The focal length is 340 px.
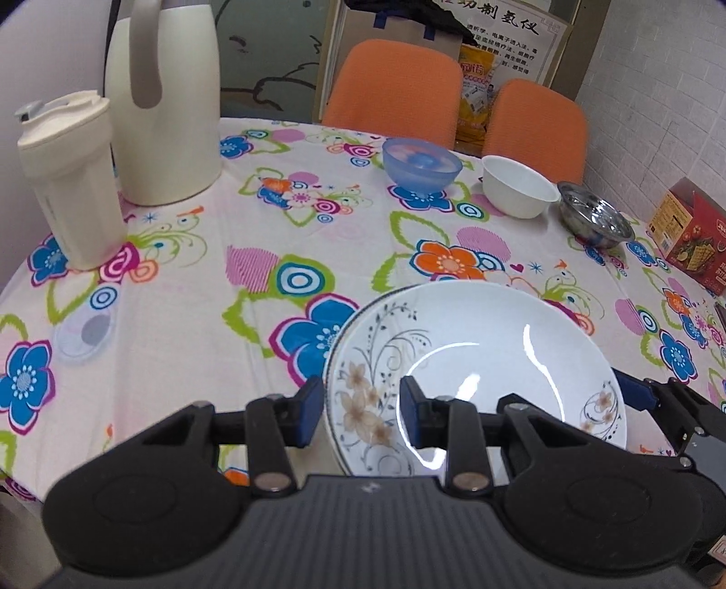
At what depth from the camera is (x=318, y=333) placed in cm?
23.6

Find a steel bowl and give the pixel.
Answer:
(595, 219)

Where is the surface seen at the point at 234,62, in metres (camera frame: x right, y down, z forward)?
(-0.631, -1.077, 1.138)

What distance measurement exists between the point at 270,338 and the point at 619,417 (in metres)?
0.23

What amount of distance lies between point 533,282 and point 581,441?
0.932ft

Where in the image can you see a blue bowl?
(422, 165)

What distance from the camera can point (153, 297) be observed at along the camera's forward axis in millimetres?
224

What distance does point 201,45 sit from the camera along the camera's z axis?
21.7 centimetres

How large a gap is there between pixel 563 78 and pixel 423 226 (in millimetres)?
1376

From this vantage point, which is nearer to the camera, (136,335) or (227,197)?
(136,335)

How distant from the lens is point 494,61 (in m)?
1.07

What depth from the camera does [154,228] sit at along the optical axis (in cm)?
27.5

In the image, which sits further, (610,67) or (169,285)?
(610,67)

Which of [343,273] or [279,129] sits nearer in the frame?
[343,273]

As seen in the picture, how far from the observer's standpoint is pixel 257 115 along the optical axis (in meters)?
1.34

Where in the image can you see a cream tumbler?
(68,181)

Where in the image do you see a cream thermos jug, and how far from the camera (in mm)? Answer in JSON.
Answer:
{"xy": [164, 104], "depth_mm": 225}

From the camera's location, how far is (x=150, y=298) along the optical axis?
0.22 meters

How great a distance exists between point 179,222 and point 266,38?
1.34 metres

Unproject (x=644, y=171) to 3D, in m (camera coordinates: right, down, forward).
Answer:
(0.851, -0.413, 0.755)

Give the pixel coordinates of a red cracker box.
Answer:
(690,235)

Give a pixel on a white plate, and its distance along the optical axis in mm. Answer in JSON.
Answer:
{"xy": [477, 345], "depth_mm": 205}

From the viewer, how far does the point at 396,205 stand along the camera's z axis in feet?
1.22
